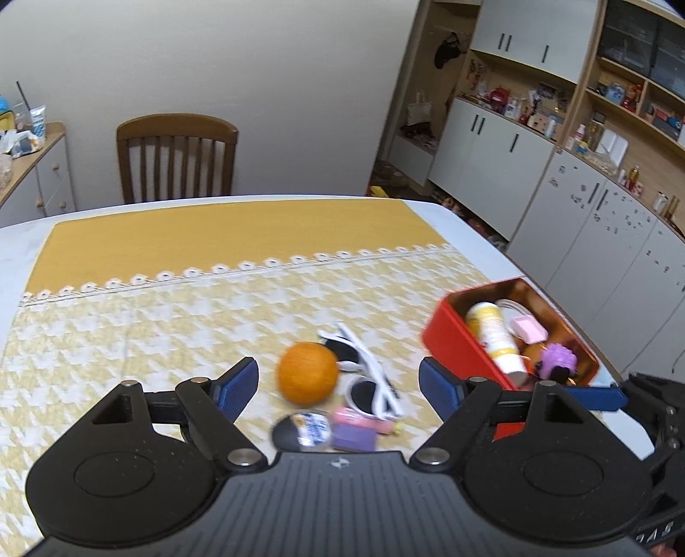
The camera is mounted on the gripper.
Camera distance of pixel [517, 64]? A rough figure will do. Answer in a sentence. Pixel [517, 64] sits about 65 inches away.
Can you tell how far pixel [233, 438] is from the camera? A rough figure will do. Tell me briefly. Maybe 3 inches.
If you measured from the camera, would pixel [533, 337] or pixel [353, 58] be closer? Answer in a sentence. I'd say pixel [533, 337].
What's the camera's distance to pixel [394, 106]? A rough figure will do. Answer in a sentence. Its depth is about 108 inches.
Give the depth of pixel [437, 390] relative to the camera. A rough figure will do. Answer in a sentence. The camera is 5 inches from pixel [437, 390].
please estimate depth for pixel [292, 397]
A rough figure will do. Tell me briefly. 10 inches or so.
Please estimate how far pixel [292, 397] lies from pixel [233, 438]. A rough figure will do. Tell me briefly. Around 8 inches, point to point.
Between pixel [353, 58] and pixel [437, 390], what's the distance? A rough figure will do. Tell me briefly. 50 inches
